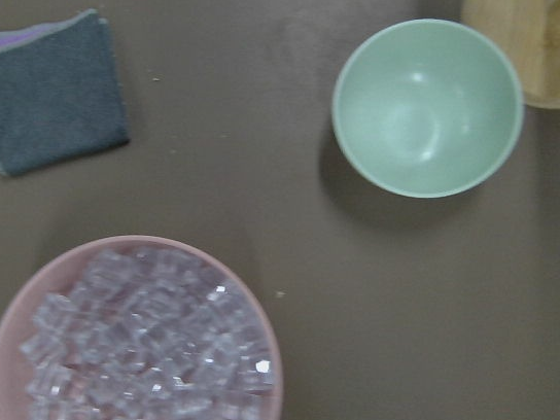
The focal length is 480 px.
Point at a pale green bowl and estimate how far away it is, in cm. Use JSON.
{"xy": [428, 110], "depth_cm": 39.7}
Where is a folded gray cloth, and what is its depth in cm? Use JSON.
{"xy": [50, 90], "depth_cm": 43.1}
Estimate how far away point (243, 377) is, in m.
0.336
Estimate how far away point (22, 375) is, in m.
0.349
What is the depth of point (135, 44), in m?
0.433
